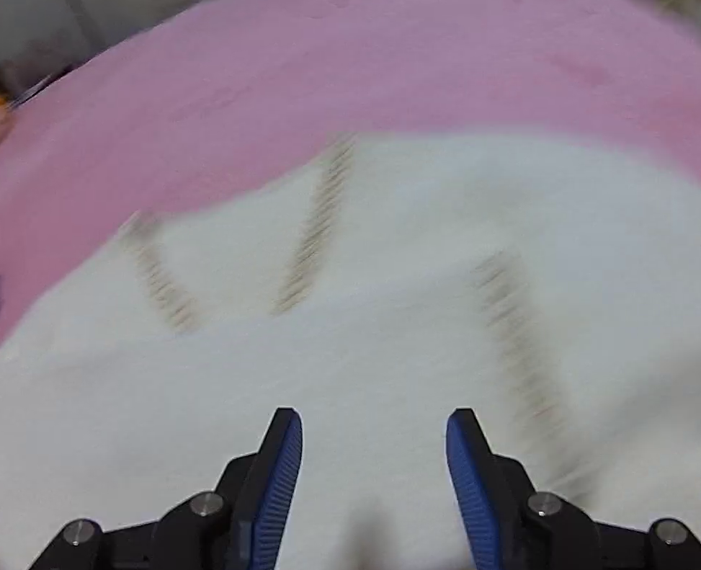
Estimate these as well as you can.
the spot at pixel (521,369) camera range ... 18 cm
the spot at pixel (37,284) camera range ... 42 cm
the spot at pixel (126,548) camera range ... 7 cm
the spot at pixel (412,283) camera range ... 22 cm
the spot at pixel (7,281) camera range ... 45 cm
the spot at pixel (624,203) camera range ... 21 cm
